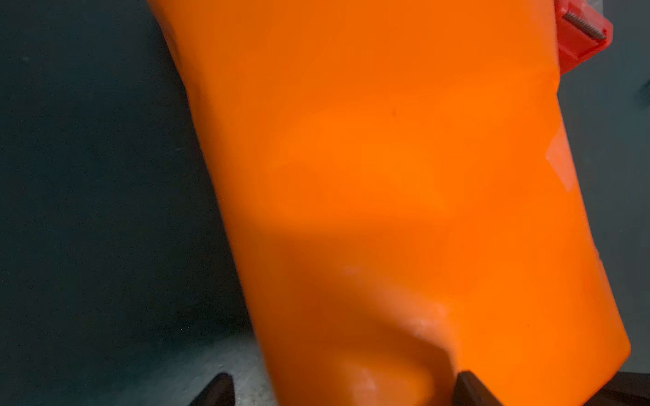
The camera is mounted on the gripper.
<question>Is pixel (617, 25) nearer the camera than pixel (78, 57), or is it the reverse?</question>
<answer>pixel (78, 57)</answer>
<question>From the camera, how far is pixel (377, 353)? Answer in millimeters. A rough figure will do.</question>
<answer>77 millimeters</answer>
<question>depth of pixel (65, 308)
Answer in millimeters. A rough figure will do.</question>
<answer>124 millimeters</answer>
